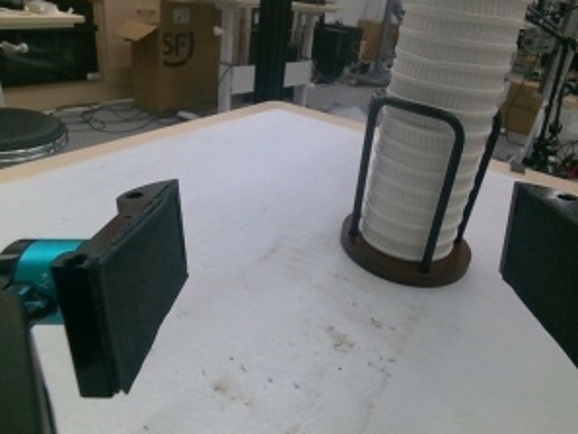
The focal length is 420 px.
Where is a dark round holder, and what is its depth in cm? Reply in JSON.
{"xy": [425, 273], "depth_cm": 31.1}
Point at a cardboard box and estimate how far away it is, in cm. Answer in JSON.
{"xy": [176, 45], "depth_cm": 243.6}
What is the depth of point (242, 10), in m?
2.218
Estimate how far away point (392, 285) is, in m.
0.311
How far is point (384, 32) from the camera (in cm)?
441.8
